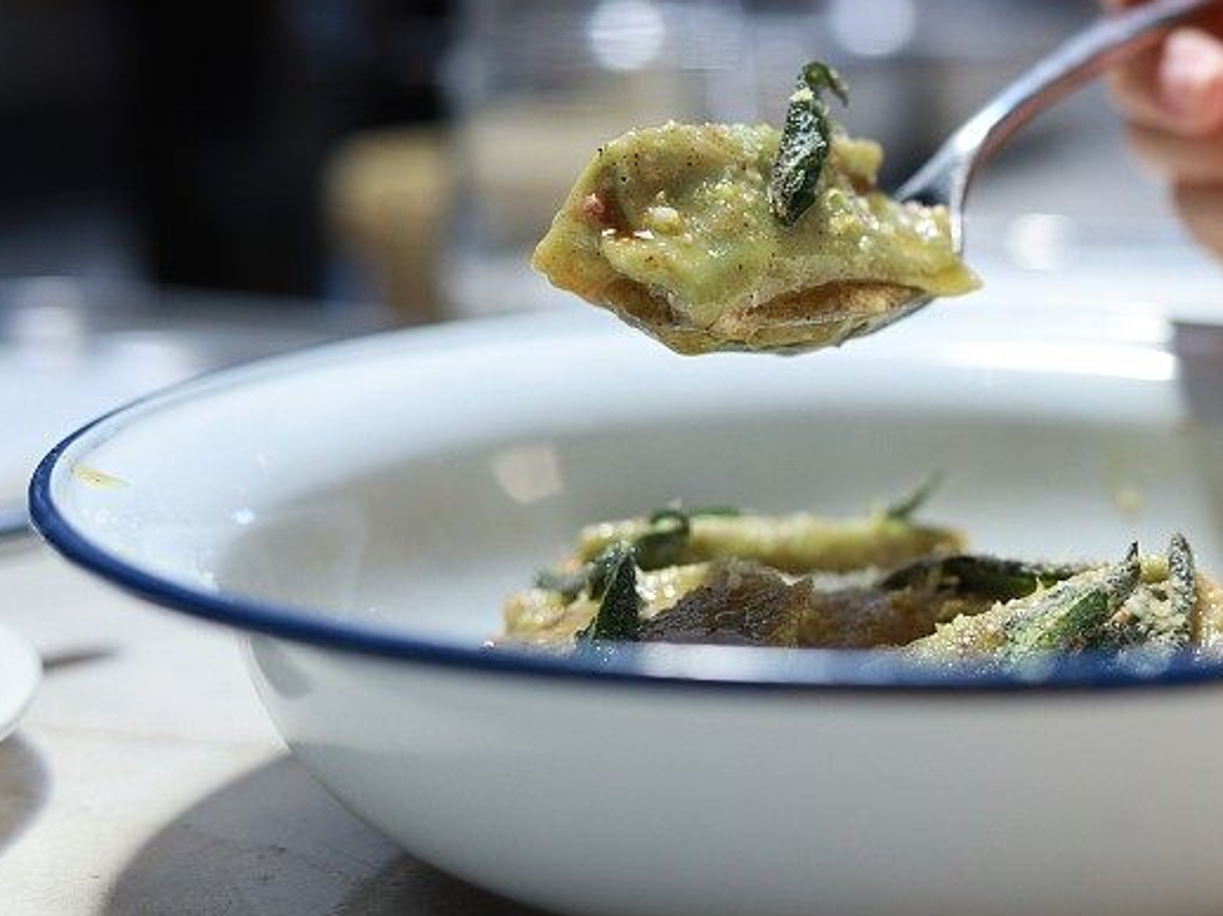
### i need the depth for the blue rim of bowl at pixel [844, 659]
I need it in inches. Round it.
14 in

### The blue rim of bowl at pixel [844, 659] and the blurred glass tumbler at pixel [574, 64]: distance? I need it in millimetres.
496 mm

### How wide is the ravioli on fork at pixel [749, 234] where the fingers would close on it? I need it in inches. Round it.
2 in

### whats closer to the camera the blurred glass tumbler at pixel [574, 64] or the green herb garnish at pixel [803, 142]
the green herb garnish

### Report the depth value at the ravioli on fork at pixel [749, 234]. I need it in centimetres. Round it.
45 cm

